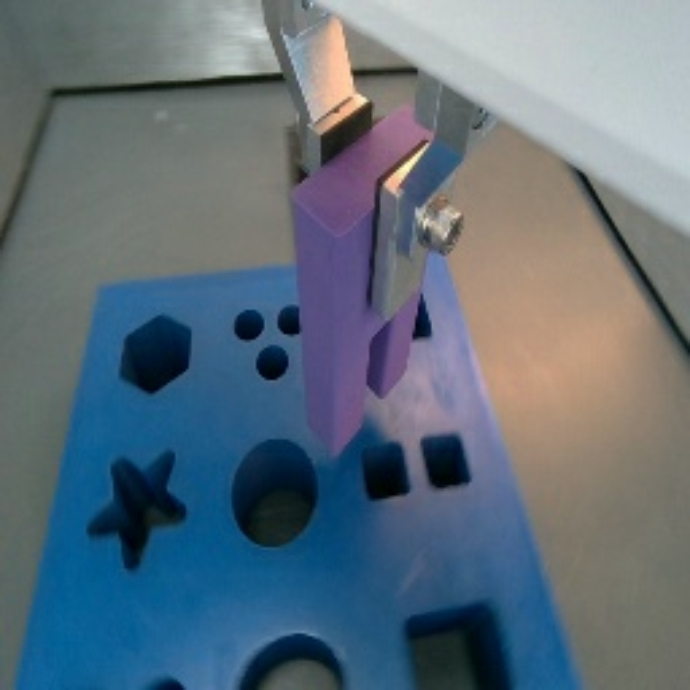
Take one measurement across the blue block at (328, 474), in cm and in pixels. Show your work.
Actual size ≈ 22.6 cm
Edge pixels: (63, 474), (510, 474)
Apparent size = 510 - 63 = 447 px
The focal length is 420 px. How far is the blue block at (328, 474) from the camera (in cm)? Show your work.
Depth = focal length * actual size / apparent size = 420 * 22.6 / 447 = 21.2 cm
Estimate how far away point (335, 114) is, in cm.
13.2
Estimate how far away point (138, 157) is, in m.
0.41
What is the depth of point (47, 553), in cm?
19.0
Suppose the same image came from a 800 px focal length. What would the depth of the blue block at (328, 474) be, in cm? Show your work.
Depth = focal length * actual size / apparent size = 800 * 22.6 / 447 = 40.4 cm
